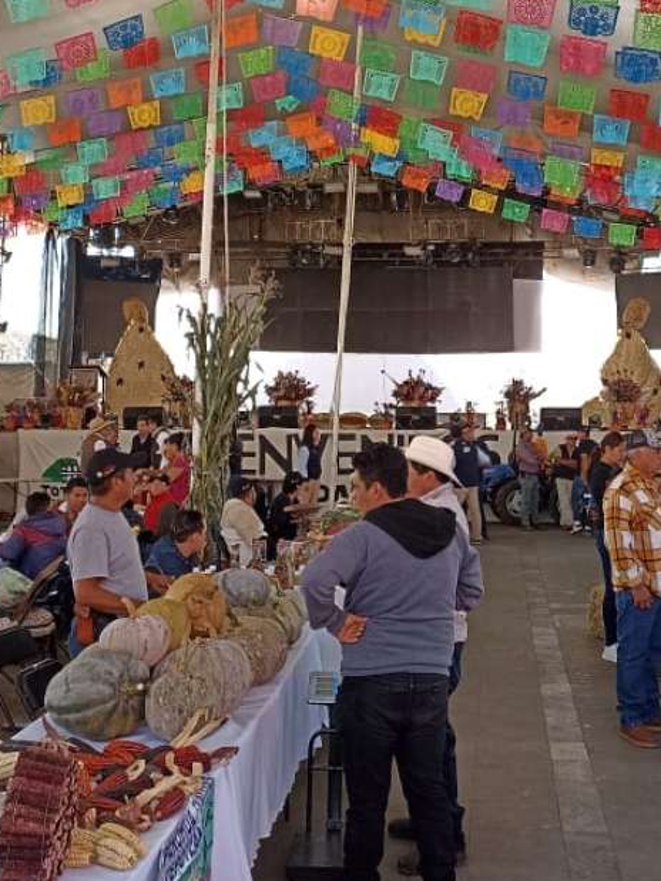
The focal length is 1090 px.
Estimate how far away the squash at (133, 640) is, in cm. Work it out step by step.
Opposite edges: (95, 643), (170, 643)
True span ≈ 22.9 cm
Span in pixels = 170 − 95 = 75 px
Depth = focal length × true span ÷ span in pixels = 1090 × 22.9 ÷ 75 = 332.8 cm
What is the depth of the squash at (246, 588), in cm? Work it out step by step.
Opposite edges: (220, 588), (274, 588)
True span ≈ 21.9 cm
Span in pixels = 274 − 220 = 54 px
Depth = focal length × true span ÷ span in pixels = 1090 × 21.9 ÷ 54 = 442.1 cm
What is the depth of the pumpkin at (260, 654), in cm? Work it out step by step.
Opposite edges: (241, 617), (273, 679)
True span ≈ 24.7 cm
Span in pixels = √((273 − 241)² + (679 − 617)²) = 70 px
Depth = focal length × true span ÷ span in pixels = 1090 × 24.7 ÷ 70 = 384.6 cm
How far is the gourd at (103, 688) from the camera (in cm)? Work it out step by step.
Opposite edges: (44, 695), (146, 694)
True span ≈ 29.3 cm
Span in pixels = √((146 − 44)² + (695 − 694)²) = 102 px
Depth = focal length × true span ÷ span in pixels = 1090 × 29.3 ÷ 102 = 313.1 cm
